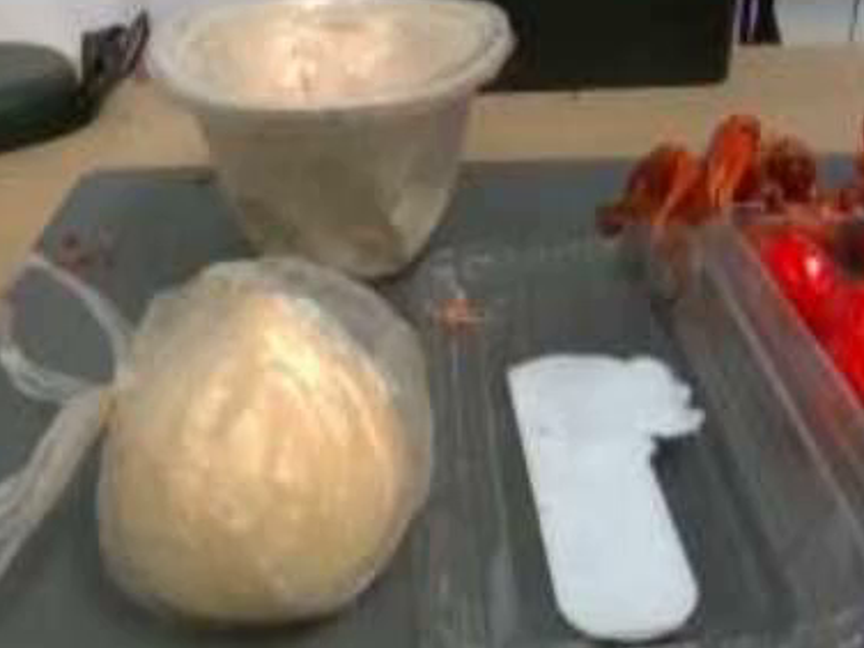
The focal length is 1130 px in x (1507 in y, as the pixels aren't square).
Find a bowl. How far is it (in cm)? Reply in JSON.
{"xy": [336, 118], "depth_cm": 38.2}
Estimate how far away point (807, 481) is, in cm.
29.3
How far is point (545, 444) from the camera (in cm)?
33.9
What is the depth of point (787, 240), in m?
0.393
